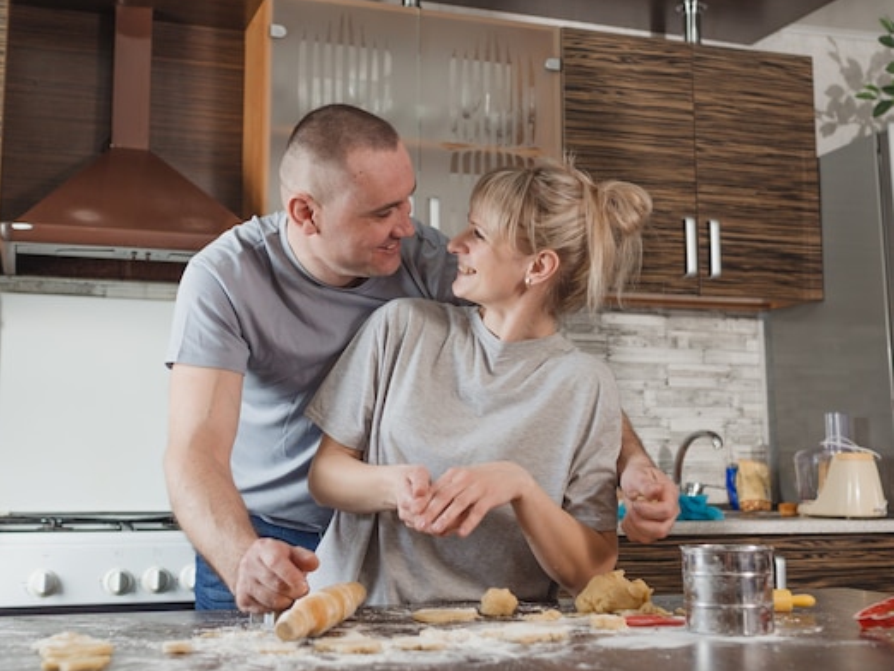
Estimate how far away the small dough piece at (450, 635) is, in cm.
122.3
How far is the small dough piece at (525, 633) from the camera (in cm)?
123.5
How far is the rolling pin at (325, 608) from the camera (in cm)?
121.6
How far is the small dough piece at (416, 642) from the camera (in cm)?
115.4
